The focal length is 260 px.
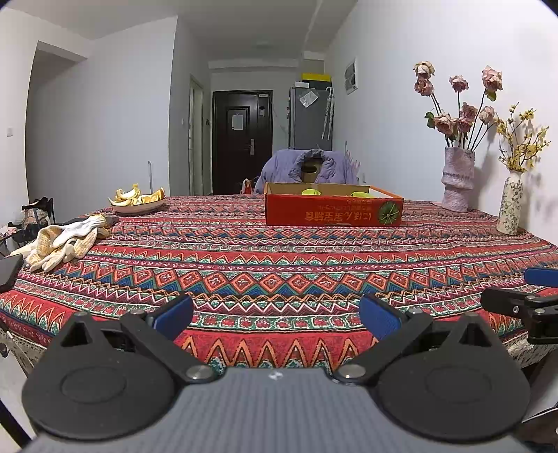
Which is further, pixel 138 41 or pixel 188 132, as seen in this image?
pixel 188 132

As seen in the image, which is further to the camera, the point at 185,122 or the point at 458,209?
the point at 185,122

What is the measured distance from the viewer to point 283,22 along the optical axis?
2635 millimetres

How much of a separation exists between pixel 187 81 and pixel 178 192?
62.96 inches

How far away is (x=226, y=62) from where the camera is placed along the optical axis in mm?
4066

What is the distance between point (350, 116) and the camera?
244.3cm

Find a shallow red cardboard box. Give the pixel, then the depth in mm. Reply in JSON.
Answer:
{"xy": [334, 212], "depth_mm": 565}

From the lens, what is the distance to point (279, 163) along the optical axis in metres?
1.546

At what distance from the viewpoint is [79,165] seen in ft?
8.715

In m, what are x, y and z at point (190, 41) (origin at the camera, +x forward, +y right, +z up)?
(2.843, -1.244, 2.736)

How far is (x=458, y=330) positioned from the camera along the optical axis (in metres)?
0.069

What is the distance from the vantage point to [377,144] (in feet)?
6.018

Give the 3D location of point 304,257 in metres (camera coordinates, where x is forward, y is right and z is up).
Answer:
(0.409, 0.044, -0.039)

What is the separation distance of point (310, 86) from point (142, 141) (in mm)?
2225

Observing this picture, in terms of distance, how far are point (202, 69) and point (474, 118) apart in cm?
436.2

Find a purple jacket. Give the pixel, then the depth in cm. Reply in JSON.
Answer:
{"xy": [280, 169], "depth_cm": 153.4}

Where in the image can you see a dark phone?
(8, 270)

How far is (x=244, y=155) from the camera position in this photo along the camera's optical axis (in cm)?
493.3

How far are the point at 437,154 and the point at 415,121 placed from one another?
0.983ft

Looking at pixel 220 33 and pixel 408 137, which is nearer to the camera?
pixel 408 137
